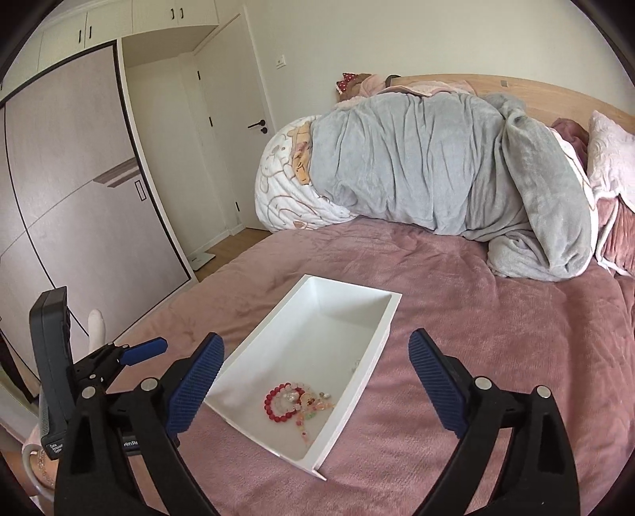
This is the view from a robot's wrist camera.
[request] Give me the depth of the surface at (228, 138). [centimetres]
[reply] 190.6
[request] What's the distance from my viewpoint to the surface at (322, 173)? [centimetres]
[reply] 68.6
[request] how far away is the surface at (313, 353) from the camera in this shot
[centimetres]
[reply] 41.9
[request] Is the surface at (526, 259) less than 20 centimetres from the camera?
[reply] nope
[request] Which of these is closer to the viewer: the surface at (137, 157) or the surface at (260, 384)?
[reply] surface at (260, 384)
